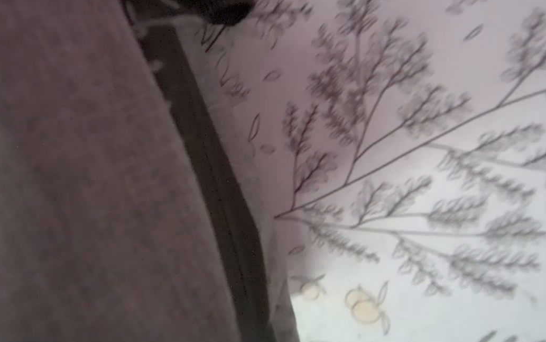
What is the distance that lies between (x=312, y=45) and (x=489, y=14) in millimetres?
49

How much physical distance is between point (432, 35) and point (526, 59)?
25 mm

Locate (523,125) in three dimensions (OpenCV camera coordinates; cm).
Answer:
(7.1, -1.3, 10.9)

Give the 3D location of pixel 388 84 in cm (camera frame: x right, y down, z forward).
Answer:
(3.5, -2.5, 11.3)

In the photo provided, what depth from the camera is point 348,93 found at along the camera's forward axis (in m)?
0.12

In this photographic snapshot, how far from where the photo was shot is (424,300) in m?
0.13

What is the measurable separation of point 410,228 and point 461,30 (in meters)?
0.06

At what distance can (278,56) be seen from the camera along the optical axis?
11.6 centimetres

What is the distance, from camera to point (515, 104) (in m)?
0.11

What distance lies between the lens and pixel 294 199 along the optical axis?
130 millimetres

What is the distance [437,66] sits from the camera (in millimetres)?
109

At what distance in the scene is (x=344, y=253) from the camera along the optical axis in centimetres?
13.2

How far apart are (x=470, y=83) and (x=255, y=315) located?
86 millimetres

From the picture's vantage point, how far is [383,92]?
0.11 meters

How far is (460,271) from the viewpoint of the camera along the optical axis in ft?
0.41

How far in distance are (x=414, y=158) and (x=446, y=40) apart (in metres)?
0.03

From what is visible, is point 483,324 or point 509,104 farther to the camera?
point 483,324

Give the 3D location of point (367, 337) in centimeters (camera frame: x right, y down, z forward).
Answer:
(3.3, 5.7, 14.0)
